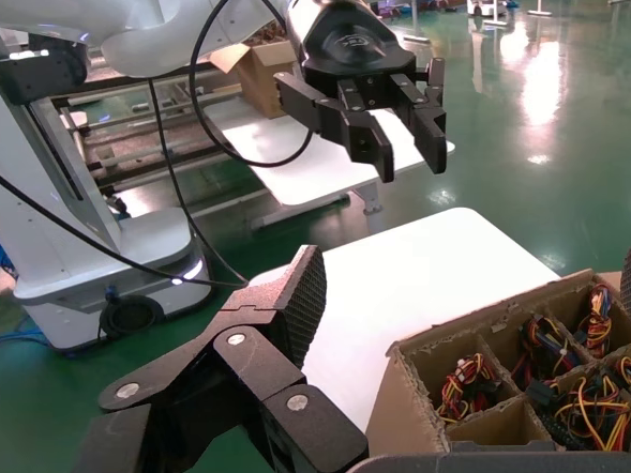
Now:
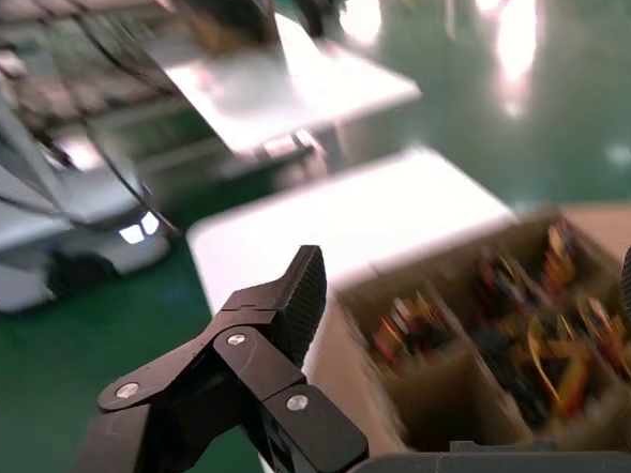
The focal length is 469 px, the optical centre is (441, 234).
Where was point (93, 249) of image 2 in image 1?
[144, 292]
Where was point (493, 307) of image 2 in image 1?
[541, 366]
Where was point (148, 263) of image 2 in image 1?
[192, 307]
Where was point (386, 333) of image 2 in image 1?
[451, 388]
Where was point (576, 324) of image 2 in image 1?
[617, 380]
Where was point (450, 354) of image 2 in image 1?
[502, 403]
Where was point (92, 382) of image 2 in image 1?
hidden
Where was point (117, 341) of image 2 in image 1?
hidden
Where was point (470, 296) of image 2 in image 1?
[520, 355]
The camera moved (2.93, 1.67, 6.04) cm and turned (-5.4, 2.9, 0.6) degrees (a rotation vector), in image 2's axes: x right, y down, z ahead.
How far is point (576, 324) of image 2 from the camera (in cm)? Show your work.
Match in image 1: (617, 380)
Lens distortion: small
With the camera's turn undone = (617, 380) rotated by (5.4, -2.9, -0.6) degrees = (588, 329)
Disparity in x = 588 − 576 = 12 px
Pixels from centre = 588 − 441 = 147 px
Depth = (focal length × move right − pixels from centre × move ahead) ÷ disparity = (469 × 2.93 − 147 × 6.04) ÷ 12 = (1374.17 − 887.88) ÷ 12 = 486.29 ÷ 12 = 40.5 cm
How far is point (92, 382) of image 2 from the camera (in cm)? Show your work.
Match in image 1: hidden, so can't triangulate
Depth ≈ 136.8 cm
